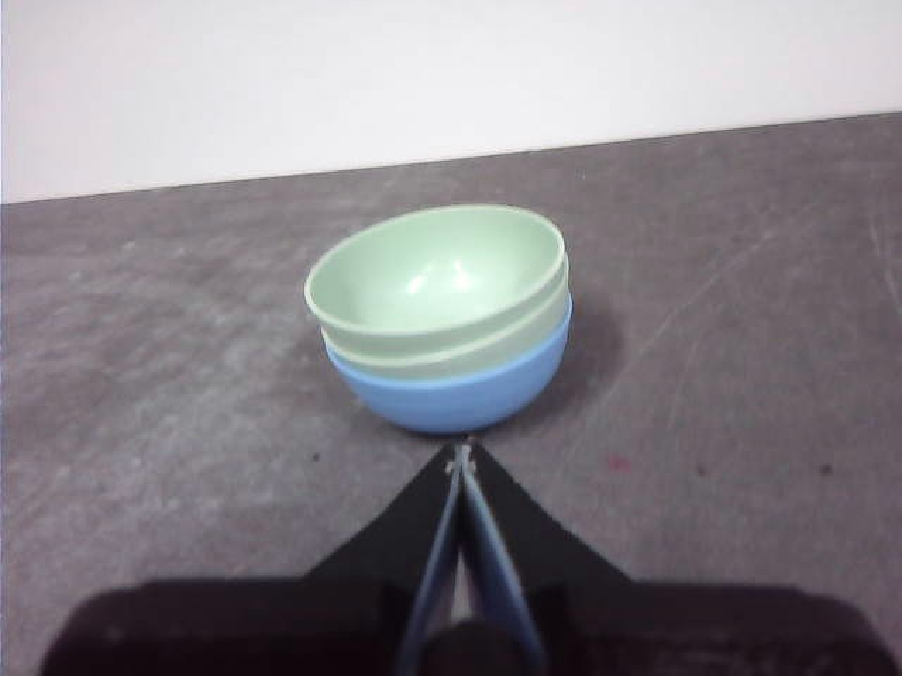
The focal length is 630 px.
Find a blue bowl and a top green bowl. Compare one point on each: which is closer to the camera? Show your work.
Blue bowl: at (460, 386), depth ≈ 29.3 cm
Top green bowl: at (436, 275), depth ≈ 39.1 cm
Comparison: 29.3 < 39.1
Answer: blue bowl
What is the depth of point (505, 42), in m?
0.691
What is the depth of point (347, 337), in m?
0.291
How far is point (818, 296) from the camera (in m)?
0.400
